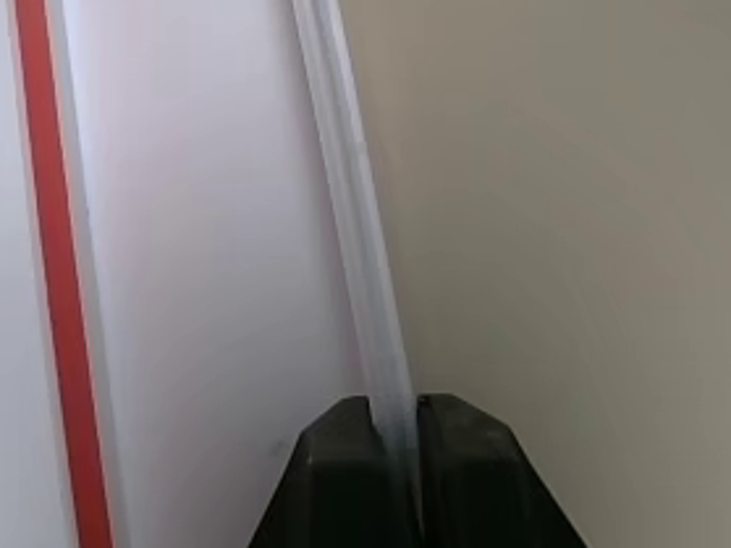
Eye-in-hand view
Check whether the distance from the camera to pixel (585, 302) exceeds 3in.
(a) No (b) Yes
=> (b) Yes
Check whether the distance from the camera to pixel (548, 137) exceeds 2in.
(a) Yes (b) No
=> (a) Yes
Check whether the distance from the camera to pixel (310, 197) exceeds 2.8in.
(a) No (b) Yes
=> (b) Yes
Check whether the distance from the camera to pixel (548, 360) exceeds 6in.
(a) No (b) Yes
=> (a) No
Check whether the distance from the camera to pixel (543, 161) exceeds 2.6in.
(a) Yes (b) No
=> (a) Yes
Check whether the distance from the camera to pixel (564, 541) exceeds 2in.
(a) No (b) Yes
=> (b) Yes
